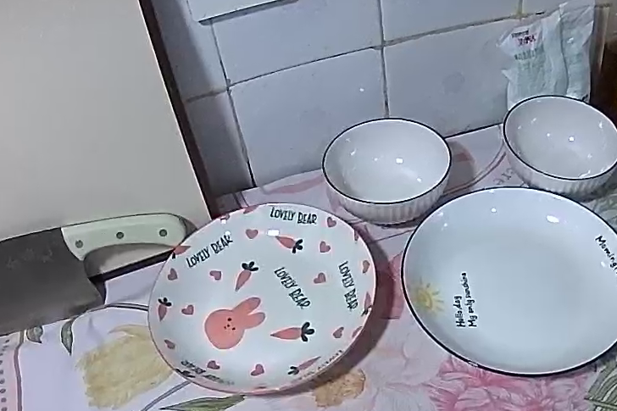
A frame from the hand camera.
Question: Which way should the wrist camera pan, right or left, to push the white plate at (519,280) out of the image soonest?
Answer: left

Question: If this photo were mirrored side-to-side, on which side of centre would the white plate at (519,280) be: left or right?
Answer: left

